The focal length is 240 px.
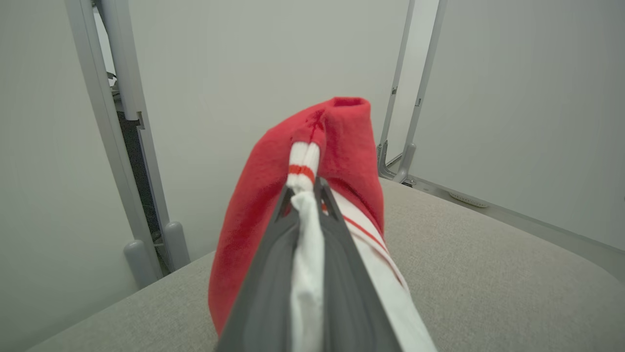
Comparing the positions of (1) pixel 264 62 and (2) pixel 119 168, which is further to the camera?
(1) pixel 264 62

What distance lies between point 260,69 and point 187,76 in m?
0.17

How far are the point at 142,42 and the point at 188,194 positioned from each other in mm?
315

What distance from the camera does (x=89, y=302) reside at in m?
0.45

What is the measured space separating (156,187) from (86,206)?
119 mm

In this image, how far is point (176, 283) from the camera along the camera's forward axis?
0.999 feet

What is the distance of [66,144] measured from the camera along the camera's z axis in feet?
1.19

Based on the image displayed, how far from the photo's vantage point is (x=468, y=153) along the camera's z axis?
0.88 m

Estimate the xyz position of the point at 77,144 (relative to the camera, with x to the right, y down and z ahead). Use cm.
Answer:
(-37.7, -4.3, 37.4)

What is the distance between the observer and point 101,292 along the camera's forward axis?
1.526ft

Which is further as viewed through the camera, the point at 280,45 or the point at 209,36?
the point at 280,45

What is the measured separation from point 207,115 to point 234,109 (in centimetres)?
6.7

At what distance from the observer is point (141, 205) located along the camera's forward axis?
489 millimetres

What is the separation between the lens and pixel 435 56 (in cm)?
86.2

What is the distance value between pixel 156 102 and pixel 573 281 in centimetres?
74.8

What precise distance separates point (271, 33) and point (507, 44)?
29.60 inches

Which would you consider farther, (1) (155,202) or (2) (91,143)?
(1) (155,202)

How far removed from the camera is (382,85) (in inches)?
39.16

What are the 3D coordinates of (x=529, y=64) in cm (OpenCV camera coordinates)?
(68.4, -33.6, 71.4)

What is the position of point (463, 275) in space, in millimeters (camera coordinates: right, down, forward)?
(210, 144, 324)

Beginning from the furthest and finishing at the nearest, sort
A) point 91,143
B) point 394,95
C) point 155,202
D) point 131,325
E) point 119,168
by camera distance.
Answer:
point 394,95
point 155,202
point 119,168
point 91,143
point 131,325

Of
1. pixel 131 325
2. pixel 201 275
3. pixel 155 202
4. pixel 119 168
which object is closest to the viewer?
pixel 131 325

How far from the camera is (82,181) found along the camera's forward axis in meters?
0.39
